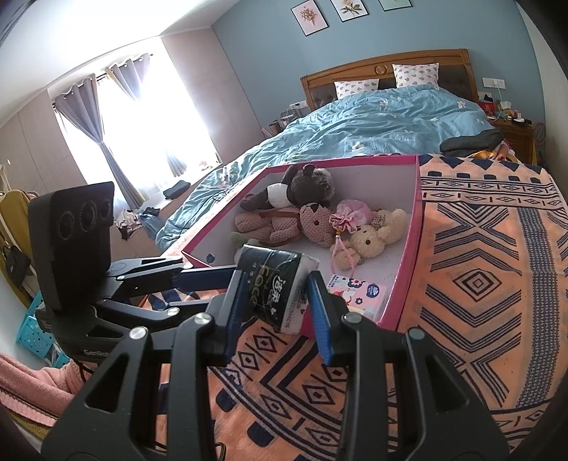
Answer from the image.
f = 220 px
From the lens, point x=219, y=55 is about 2192 mm away.
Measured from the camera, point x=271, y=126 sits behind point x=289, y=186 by 2009 mm.
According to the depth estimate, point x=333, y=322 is 74 mm from the camera.
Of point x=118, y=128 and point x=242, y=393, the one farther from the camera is point x=118, y=128.
